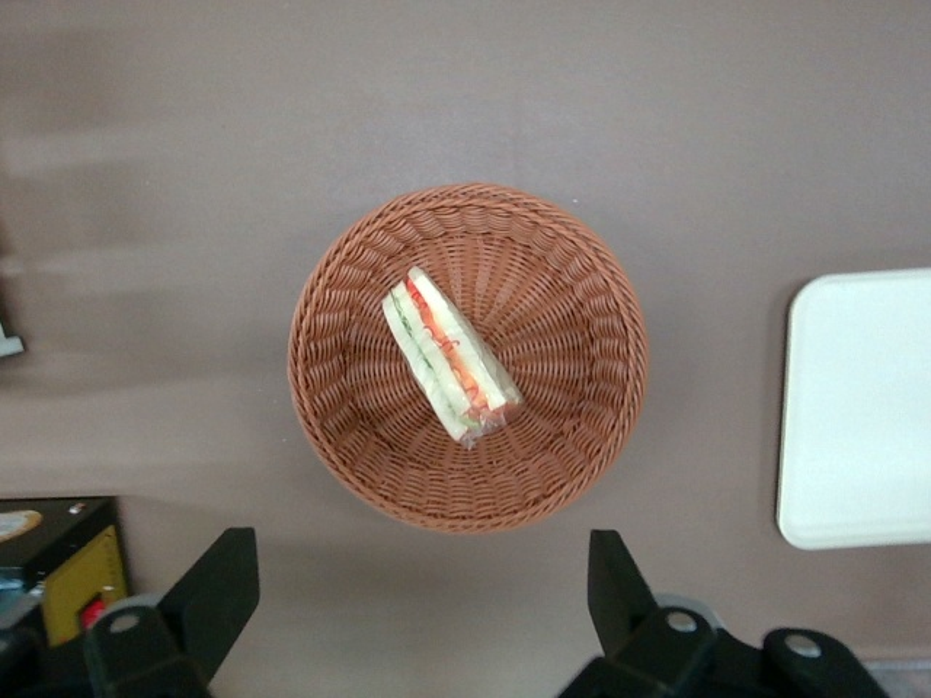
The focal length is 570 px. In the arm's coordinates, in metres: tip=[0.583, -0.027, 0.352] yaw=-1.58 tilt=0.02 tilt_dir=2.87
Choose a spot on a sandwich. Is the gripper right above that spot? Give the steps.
Sandwich: pixel (448, 358)
Going straight down, the gripper lands at: (453, 362)
Offset right in the image ≈ -0.004 m
Offset up in the image ≈ 0.002 m
Image right, in the arm's axes = (cos(yaw), sin(yaw)) = (cos(-1.58), sin(-1.58)) = (-0.009, -1.000)
Image up, in the arm's axes = (-sin(yaw), cos(yaw)) = (1.000, -0.009)
Move = offset right * image right + offset up * image up = -0.004 * (-0.009, -1.000) + 0.002 * (1.000, -0.009) = (0.002, 0.004) m
Target = tip + move = (0.583, -0.027) + (0.002, 0.004) = (0.585, -0.023) m
Length of the move = sqrt(0.002^2 + 0.004^2) = 0.004 m
Lined up (within 0.02 m)? 0.004 < 0.02, so yes
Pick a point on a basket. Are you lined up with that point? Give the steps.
Basket: pixel (611, 313)
Going straight down, the gripper lands at: (453, 362)
Offset right in the image ≈ 0.129 m
Offset up in the image ≈ 0.029 m
Image right, in the arm's axes = (cos(yaw), sin(yaw)) = (cos(-1.58), sin(-1.58)) = (-0.009, -1.000)
Image up, in the arm's axes = (-sin(yaw), cos(yaw)) = (1.000, -0.009)
Move = offset right * image right + offset up * image up = 0.129 * (-0.009, -1.000) + 0.029 * (1.000, -0.009) = (0.028, -0.129) m
Target = tip + move = (0.583, -0.027) + (0.028, -0.129) = (0.611, -0.156) m
Length of the move = sqrt(0.028^2 + (-0.129)^2) = 0.132 m
Lined up (within 0.02 m)? 0.132 >= 0.02, so no
